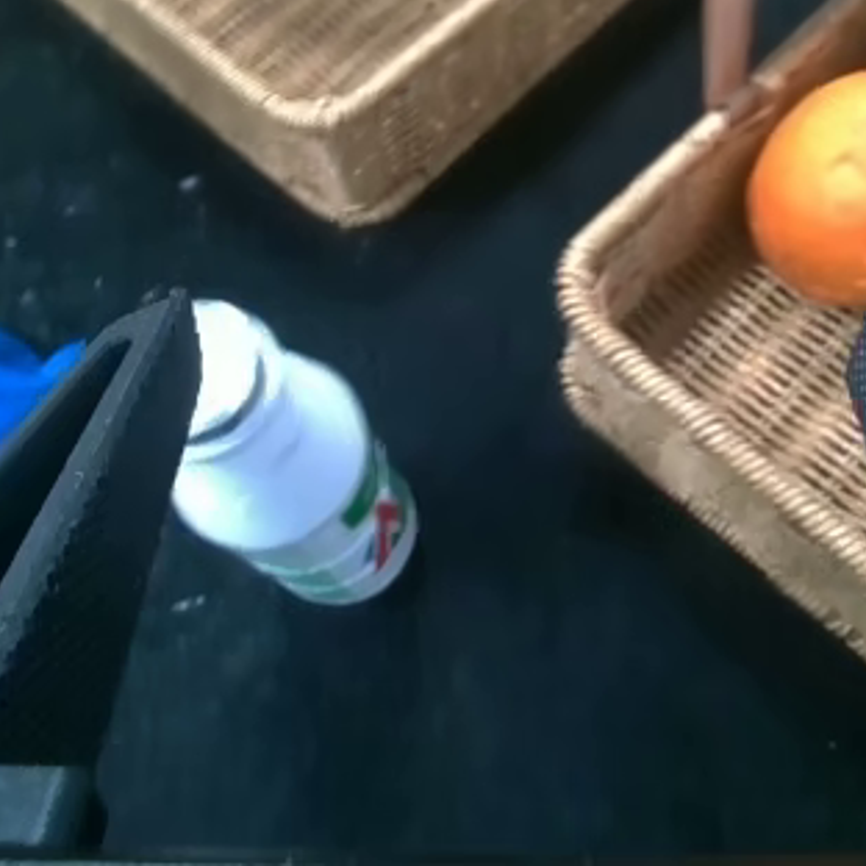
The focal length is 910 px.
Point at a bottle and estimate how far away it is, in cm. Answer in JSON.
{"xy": [292, 484], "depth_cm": 20.8}
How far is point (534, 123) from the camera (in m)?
0.374
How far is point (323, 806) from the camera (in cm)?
27.9
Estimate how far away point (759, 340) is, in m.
0.318
